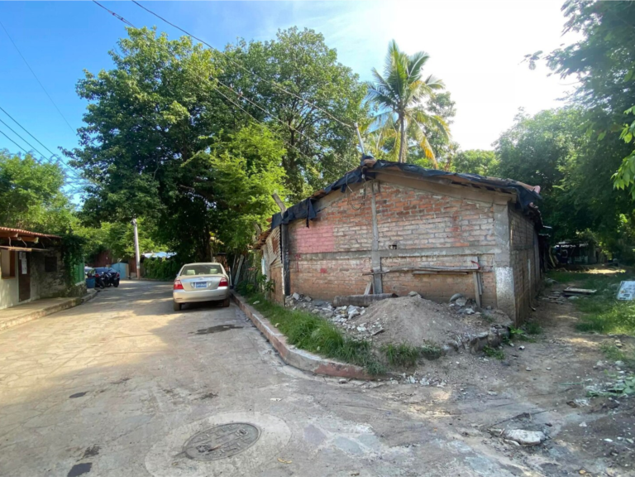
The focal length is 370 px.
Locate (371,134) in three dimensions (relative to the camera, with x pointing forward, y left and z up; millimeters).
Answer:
(18646, -2759, 5226)

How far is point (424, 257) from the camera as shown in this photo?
714 centimetres

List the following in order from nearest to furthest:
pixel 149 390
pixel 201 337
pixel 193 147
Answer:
1. pixel 149 390
2. pixel 201 337
3. pixel 193 147

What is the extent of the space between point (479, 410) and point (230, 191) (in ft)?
39.7

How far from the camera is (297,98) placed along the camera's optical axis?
1817 cm

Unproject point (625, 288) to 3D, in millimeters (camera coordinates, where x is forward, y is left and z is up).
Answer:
(9803, -8413, -1363)

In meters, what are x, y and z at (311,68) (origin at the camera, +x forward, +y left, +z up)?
(18.98, 0.28, 8.65)

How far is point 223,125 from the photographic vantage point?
17.8 metres

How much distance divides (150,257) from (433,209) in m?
35.1

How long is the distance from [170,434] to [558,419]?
3643 mm

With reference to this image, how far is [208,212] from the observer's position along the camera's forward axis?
20.5 meters

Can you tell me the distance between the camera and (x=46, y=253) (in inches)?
684

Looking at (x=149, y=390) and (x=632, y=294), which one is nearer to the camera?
(x=149, y=390)

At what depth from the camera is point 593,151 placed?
36.9ft

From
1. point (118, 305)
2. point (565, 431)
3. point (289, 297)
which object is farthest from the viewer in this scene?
point (118, 305)

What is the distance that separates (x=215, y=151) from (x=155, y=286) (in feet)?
44.6

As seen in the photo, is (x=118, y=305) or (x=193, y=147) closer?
(x=118, y=305)

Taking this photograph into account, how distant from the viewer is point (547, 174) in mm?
21542

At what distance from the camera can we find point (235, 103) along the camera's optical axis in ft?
57.3

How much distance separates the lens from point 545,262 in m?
20.4

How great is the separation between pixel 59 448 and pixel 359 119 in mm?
19066

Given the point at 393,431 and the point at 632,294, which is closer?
the point at 393,431

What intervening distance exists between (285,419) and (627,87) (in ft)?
34.2
